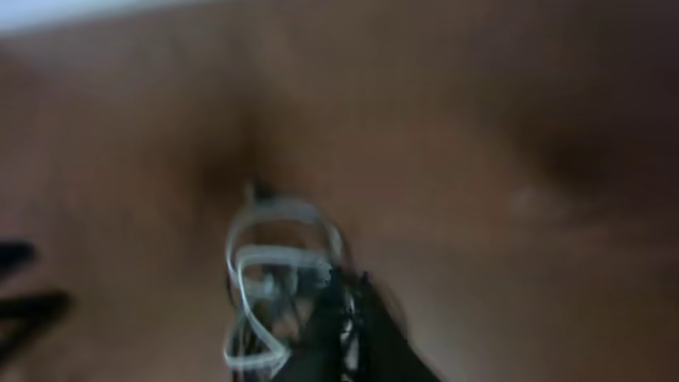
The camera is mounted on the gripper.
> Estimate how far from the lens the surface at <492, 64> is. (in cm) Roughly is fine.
about 33 centimetres
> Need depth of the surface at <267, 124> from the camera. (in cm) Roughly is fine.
about 40 centimetres
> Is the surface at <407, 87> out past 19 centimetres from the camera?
yep
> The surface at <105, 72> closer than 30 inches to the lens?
yep
